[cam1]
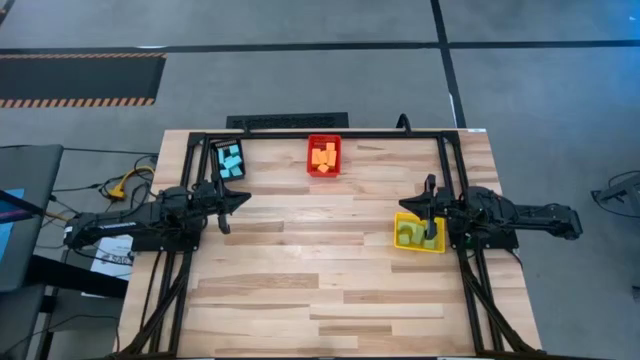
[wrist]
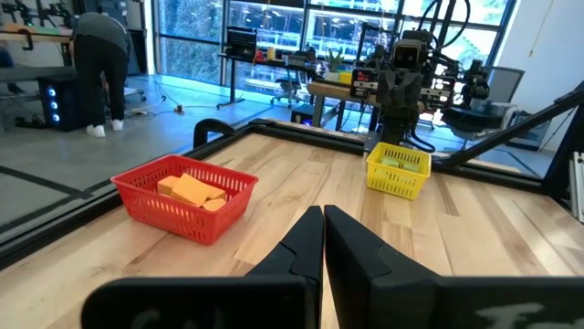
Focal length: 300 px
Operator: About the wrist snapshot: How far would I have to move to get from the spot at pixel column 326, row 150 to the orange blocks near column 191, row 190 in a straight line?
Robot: approx. 1.4 feet
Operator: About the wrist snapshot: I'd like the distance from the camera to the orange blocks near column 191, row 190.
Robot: approx. 1.3 feet
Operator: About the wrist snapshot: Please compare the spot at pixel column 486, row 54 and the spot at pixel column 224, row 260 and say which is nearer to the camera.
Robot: the spot at pixel column 224, row 260
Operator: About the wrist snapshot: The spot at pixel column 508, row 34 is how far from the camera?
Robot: approx. 11.3 feet
